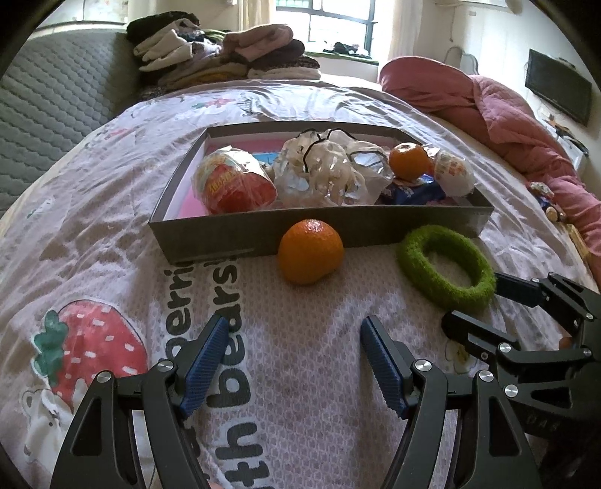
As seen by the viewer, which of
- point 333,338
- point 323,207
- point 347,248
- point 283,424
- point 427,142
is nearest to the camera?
point 283,424

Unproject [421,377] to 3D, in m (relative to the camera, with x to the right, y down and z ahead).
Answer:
(0.045, 0.043, 0.067)

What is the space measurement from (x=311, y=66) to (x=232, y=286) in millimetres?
1338

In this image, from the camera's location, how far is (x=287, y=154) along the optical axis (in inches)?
7.14

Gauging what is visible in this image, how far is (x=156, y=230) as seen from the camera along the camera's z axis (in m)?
0.134

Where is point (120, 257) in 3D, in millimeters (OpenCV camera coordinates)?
(-151, -1, 157)

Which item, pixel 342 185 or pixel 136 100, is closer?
pixel 342 185

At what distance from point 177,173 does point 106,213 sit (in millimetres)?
97

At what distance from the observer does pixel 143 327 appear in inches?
4.43

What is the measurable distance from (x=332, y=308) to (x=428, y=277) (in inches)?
2.51

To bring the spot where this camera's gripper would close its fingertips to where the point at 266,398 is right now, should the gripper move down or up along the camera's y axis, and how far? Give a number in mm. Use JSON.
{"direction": "down", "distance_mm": 34}

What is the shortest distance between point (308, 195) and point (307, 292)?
0.222 ft

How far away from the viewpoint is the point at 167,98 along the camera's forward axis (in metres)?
0.591

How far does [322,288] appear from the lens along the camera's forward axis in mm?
140

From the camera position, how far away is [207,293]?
0.136m

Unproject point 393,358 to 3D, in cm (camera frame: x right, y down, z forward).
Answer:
(3.8, 4.0, 8.0)

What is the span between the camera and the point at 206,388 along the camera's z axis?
79 millimetres

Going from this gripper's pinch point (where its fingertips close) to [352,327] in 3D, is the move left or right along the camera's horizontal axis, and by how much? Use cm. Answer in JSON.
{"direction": "right", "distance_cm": 3.1}

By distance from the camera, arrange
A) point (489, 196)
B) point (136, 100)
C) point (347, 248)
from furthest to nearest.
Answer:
point (136, 100) → point (489, 196) → point (347, 248)

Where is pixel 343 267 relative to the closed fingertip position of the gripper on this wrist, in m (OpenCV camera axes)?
(0.031, -0.029, 0.021)

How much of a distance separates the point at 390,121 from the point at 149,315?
22.11 inches

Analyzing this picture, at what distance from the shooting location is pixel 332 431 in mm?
88

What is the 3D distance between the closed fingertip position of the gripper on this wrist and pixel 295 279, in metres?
0.022

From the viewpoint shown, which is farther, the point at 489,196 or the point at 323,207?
the point at 489,196

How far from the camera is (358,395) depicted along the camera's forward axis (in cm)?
9.9

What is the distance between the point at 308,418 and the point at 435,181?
0.722 ft
